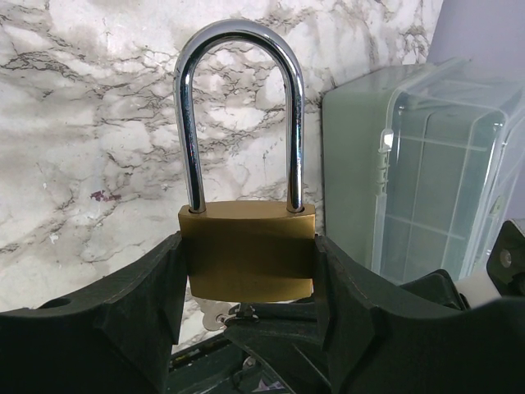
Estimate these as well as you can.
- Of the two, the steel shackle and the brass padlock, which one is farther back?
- The brass padlock is further away.
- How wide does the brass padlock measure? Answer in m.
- I'd put it at 0.044 m.
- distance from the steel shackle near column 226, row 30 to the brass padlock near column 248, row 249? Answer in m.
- It comes to 0.083 m.
